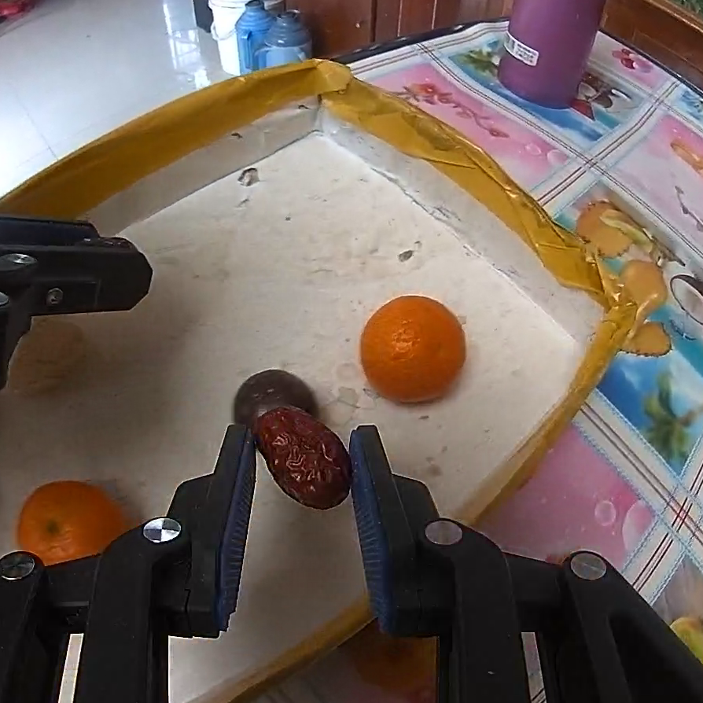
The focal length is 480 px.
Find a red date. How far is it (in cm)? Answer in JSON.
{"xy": [306, 458], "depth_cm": 11.4}
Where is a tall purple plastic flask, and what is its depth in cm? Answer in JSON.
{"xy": [542, 18], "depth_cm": 24.1}
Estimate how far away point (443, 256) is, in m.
0.199
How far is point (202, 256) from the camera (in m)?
0.204
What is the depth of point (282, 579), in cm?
13.3
